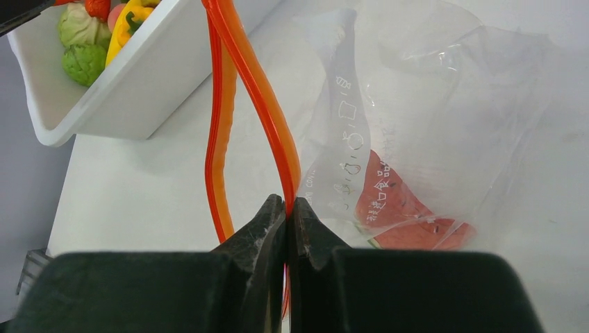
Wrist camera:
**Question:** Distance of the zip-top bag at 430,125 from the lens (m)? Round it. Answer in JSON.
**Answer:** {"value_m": 0.33}

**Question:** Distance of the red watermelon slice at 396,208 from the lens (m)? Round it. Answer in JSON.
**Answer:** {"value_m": 0.32}

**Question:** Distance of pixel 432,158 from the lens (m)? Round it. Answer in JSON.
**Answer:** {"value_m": 0.33}

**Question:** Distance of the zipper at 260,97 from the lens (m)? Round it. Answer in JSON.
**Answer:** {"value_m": 0.12}

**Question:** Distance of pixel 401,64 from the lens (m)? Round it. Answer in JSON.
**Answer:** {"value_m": 0.36}

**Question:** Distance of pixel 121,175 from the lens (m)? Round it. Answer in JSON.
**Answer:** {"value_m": 0.53}

